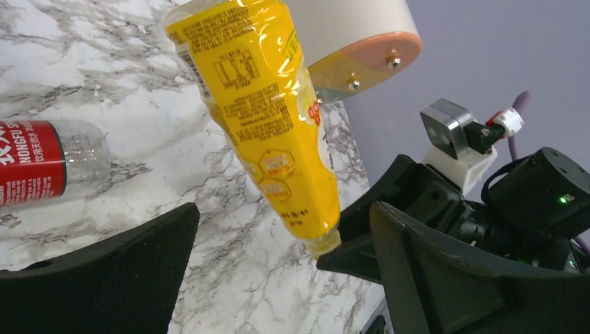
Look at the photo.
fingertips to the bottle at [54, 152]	191 millimeters
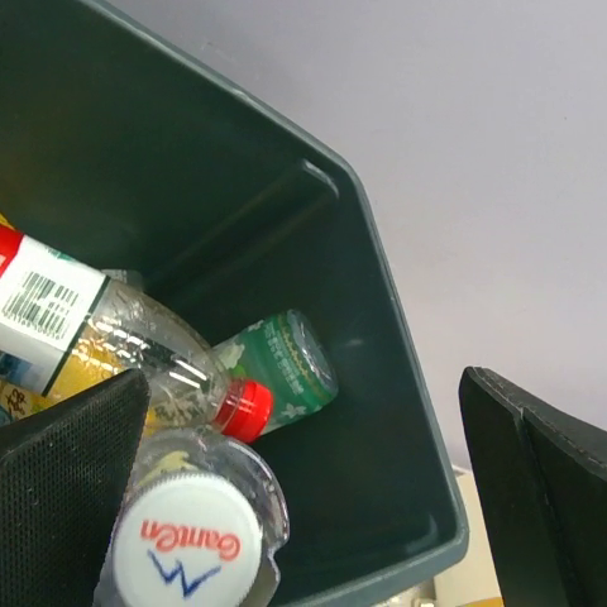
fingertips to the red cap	137 millimeters
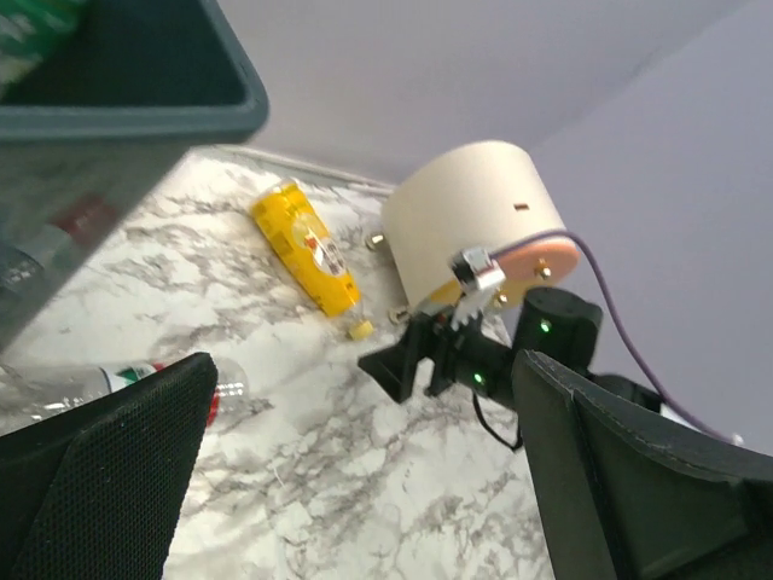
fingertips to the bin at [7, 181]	133 millimeters
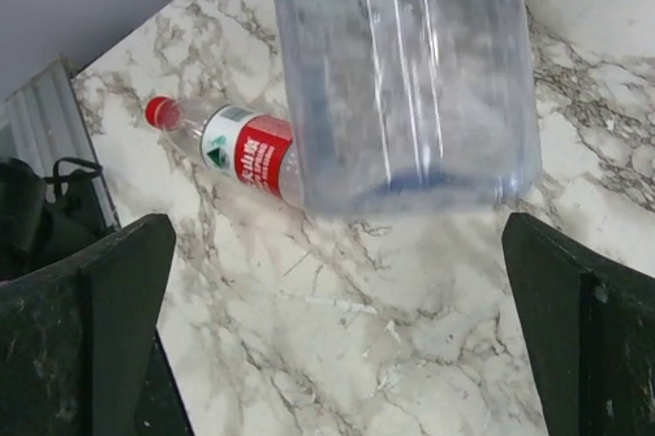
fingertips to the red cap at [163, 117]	431 millimeters
